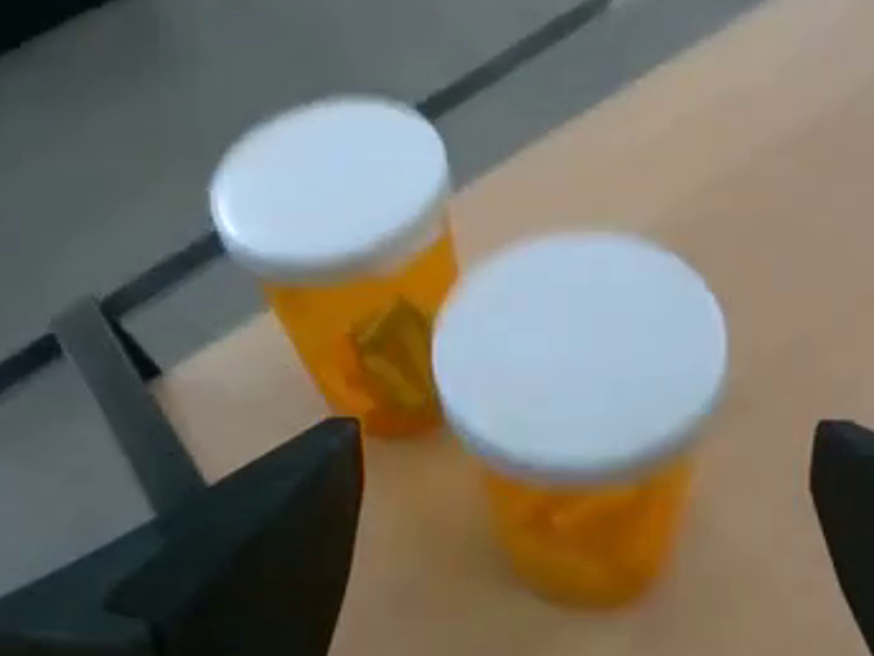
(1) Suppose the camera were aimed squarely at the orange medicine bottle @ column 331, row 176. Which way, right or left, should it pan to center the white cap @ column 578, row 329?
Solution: Right.
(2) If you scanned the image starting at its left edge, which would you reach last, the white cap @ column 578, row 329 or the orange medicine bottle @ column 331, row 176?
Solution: The white cap.
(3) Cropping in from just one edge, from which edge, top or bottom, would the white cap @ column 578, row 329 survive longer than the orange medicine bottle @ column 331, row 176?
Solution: Top.
